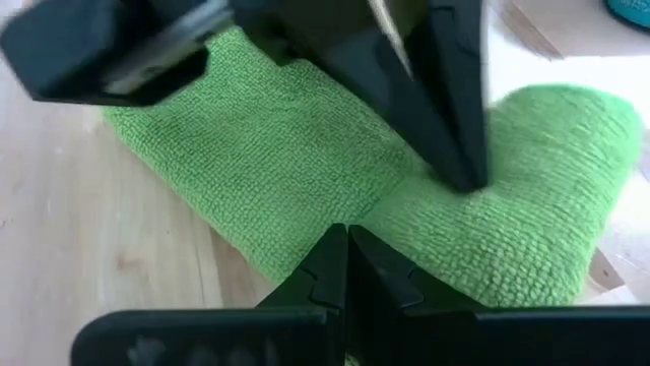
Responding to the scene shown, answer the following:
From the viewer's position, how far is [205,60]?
122mm

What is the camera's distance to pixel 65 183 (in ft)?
0.45

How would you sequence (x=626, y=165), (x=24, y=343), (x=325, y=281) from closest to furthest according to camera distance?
(x=325, y=281) → (x=626, y=165) → (x=24, y=343)

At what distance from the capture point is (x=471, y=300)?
2.45 inches

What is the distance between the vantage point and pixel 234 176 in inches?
4.88

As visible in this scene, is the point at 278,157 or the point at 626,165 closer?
the point at 626,165

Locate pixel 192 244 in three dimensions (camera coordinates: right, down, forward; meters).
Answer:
(-0.048, 0.023, 0.122)

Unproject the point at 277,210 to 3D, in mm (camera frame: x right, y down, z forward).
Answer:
(-16, 10, 116)

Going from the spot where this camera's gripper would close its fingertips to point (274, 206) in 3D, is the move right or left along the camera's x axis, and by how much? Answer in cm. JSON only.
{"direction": "left", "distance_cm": 2.8}

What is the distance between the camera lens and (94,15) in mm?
70

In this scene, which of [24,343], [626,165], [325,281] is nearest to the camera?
[325,281]

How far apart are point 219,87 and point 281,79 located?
0.03 meters

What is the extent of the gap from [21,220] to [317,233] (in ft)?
0.40

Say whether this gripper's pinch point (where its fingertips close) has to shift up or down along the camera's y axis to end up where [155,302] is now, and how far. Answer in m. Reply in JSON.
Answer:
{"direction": "down", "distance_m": 0.023}

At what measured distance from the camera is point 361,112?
13.0 centimetres

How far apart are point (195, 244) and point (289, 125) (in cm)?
5.7

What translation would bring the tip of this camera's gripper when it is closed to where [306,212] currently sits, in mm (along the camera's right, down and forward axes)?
(-17, -8, 5)

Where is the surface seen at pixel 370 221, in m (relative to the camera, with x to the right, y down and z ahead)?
(0.015, 0.012, 0.106)

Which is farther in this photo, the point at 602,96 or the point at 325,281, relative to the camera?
the point at 602,96

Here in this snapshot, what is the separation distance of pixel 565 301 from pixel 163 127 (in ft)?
0.48

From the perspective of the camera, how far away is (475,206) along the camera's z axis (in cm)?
9.0

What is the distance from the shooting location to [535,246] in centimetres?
8.0

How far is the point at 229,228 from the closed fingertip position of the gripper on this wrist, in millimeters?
44

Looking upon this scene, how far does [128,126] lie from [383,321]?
127 millimetres

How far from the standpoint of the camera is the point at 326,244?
0.283ft

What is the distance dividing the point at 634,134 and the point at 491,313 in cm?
9.2

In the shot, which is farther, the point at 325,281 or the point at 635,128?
the point at 635,128
